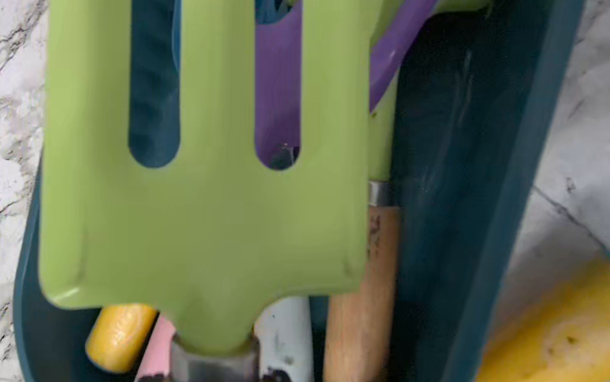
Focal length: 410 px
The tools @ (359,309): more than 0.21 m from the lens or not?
No.
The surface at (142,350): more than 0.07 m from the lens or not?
Yes.
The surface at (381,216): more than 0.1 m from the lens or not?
Yes.
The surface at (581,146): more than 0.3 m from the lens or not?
No.
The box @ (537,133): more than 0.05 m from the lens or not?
Yes.
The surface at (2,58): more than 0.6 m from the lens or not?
No.
